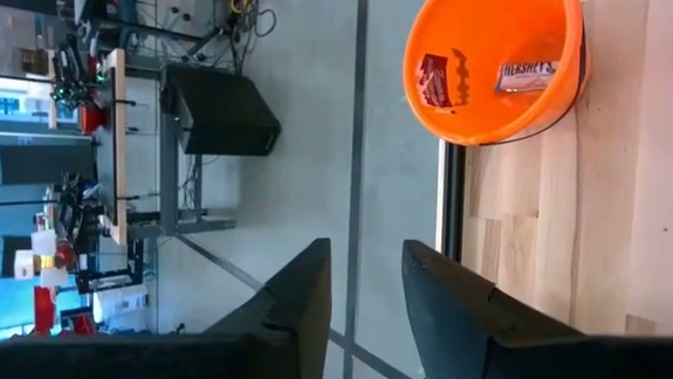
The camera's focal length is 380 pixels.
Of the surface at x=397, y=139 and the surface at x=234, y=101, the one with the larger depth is the surface at x=234, y=101.
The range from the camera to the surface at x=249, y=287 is 2.81m.
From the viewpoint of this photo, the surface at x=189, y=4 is 3.13m away.
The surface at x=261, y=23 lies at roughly 2.55m from the camera.
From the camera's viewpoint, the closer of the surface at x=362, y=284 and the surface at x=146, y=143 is the surface at x=362, y=284.
